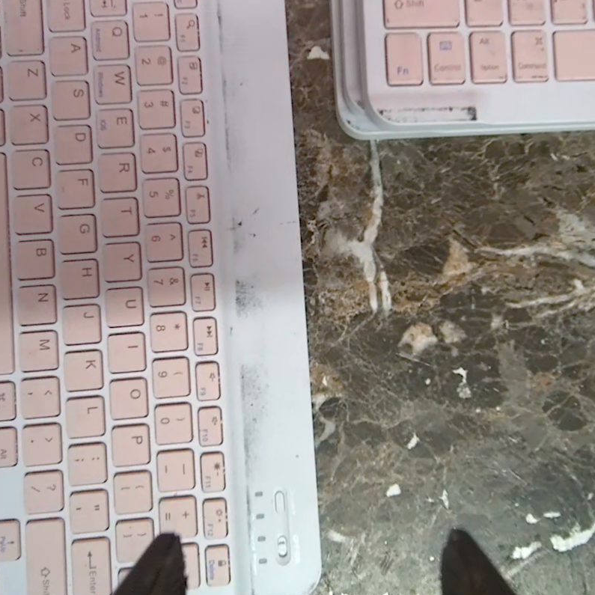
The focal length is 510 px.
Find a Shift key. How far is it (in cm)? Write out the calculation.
Location: (417, 7)
Edge pixels: (384, 7), (459, 7)
Apparent size = 459 - 384 = 75 px
Physical size ~ 3.1 cm
Distance = focal length * physical size / apparent size = 510 * 3.1 / 75 = 21.1 cm
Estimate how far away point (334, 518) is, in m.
0.208
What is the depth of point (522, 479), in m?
0.212
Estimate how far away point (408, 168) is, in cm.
21.6
